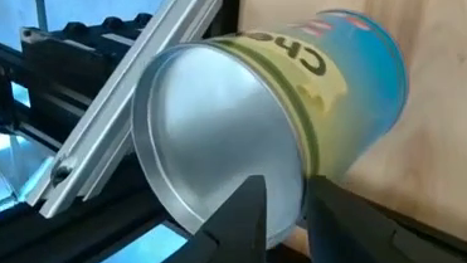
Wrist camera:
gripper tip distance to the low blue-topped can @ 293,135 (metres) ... 0.017
